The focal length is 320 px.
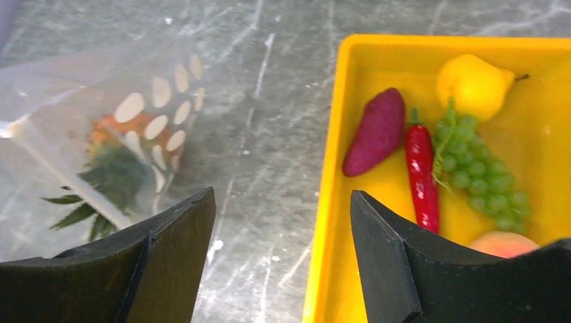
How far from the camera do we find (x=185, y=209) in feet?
0.374

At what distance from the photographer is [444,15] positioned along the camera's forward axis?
15.64 inches

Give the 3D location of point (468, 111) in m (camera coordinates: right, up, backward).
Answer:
(0.188, 0.051, -0.319)

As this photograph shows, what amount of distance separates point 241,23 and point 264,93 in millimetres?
119

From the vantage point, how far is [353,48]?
36.1cm

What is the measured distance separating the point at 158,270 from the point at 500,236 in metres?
0.322

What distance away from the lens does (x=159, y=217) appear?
0.108m

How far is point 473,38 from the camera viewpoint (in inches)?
12.80

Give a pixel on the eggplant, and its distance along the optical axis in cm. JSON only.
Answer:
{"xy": [376, 132], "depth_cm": 34.6}

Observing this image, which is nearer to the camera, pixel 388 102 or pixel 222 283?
pixel 388 102

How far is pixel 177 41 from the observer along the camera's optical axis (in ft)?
1.611

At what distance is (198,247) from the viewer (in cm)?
12.7

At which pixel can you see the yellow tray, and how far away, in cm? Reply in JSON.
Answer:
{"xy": [323, 224], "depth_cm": 32.7}

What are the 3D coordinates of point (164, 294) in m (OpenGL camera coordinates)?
(-0.035, -0.039, -0.094)

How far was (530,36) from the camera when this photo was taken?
14.48 inches

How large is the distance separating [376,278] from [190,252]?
6.6 centimetres

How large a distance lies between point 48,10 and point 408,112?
0.641 meters

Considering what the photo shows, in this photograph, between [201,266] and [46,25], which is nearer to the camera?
[201,266]
